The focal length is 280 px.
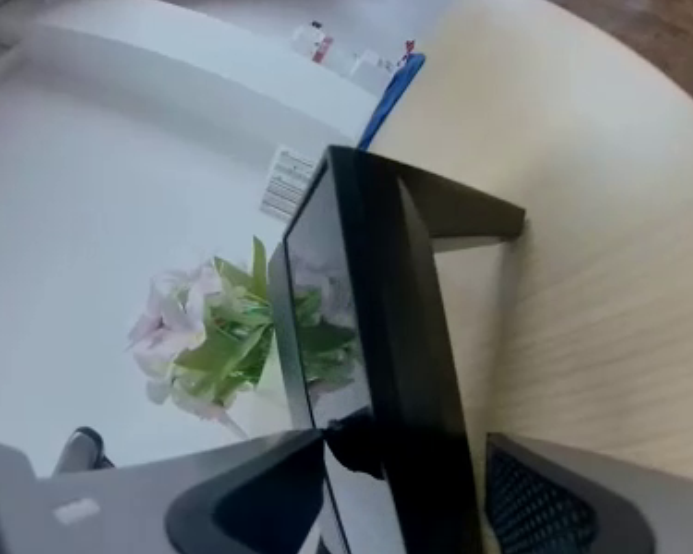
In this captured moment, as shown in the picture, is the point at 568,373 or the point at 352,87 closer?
the point at 568,373

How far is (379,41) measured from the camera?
2578mm

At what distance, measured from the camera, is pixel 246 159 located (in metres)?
1.198

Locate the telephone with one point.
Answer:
(390,331)

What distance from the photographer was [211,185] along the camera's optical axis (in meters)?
1.079

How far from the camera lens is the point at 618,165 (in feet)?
0.265

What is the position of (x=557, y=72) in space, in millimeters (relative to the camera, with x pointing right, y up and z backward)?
(130, 140, -128)

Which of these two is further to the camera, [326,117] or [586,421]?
[326,117]

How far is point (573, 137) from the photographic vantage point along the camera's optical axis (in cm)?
10.7

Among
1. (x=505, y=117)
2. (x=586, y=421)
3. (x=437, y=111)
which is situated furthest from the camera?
(x=437, y=111)

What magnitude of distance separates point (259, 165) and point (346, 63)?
0.998 metres

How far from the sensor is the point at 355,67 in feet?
5.049

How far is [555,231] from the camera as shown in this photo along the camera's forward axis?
0.344ft

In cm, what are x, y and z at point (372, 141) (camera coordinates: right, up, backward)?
(4.4, 26.8, -52.3)

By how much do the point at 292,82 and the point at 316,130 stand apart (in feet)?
0.933

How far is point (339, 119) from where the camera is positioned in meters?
1.184

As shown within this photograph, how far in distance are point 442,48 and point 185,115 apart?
1236 mm

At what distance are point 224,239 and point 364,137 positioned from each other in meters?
0.683
